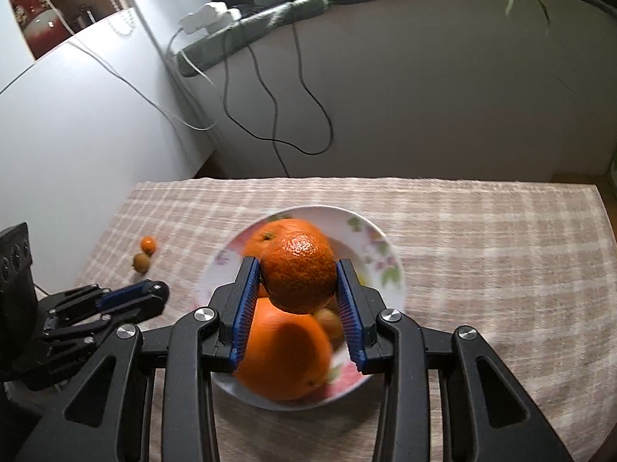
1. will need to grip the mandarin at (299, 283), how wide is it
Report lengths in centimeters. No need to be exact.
about 3 cm
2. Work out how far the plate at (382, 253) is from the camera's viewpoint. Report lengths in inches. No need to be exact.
about 8 in
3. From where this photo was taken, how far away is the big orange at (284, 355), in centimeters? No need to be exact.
about 12 cm
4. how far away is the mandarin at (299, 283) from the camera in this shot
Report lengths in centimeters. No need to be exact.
about 10 cm
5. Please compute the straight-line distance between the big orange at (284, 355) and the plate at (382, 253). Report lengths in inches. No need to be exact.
about 4 in
